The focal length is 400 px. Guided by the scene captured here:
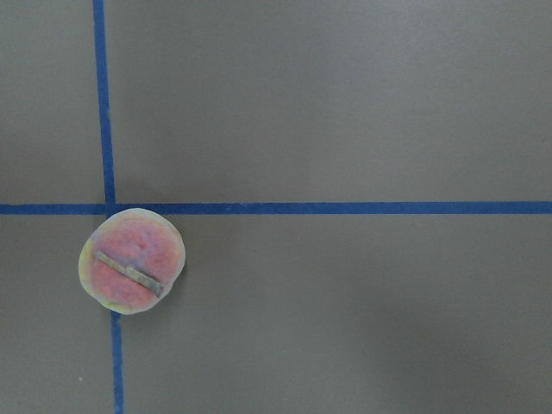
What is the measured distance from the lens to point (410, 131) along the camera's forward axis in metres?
0.32

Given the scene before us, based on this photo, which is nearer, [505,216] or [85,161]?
[505,216]

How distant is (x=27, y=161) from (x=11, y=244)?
8.1cm

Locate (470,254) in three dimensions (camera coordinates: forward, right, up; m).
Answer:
(0.321, 0.157, -0.040)

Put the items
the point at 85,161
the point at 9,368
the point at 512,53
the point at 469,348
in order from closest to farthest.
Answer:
1. the point at 512,53
2. the point at 469,348
3. the point at 85,161
4. the point at 9,368

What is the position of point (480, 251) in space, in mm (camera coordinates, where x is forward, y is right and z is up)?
(320, 165, -37)

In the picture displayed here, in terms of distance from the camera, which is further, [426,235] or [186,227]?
[186,227]

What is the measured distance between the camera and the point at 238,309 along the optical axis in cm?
35.2

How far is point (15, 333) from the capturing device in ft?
1.26

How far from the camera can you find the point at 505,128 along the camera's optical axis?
0.31 m

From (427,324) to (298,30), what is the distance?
0.871ft

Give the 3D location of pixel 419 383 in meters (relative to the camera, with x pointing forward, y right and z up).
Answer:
(0.334, 0.121, -0.150)

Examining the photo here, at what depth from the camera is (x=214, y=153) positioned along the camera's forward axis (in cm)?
34.4

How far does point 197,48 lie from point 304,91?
0.327 ft

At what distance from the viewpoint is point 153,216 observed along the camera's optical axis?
12.29 inches

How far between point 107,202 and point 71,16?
16.8cm

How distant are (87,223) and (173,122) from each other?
0.12m

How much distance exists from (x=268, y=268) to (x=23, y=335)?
25.0 cm

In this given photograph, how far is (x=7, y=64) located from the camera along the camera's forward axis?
0.36 m

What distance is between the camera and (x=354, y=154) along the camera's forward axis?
12.92 inches

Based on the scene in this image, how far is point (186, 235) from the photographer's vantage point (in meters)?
0.35

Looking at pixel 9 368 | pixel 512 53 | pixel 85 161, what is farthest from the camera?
pixel 9 368

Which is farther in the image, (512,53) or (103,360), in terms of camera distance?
(103,360)
